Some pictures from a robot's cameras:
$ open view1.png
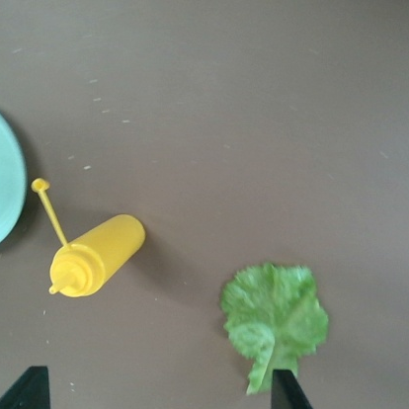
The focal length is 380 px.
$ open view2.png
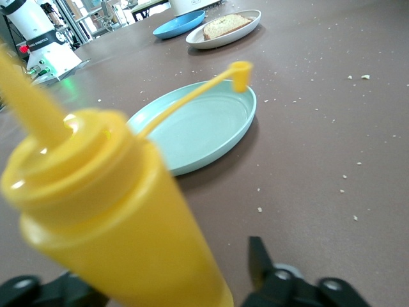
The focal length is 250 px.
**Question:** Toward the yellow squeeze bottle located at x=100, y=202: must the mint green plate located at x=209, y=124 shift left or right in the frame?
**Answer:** Left

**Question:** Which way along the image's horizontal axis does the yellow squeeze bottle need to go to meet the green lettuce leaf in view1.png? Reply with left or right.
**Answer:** Right

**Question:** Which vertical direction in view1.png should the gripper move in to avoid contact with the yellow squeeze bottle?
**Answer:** Down

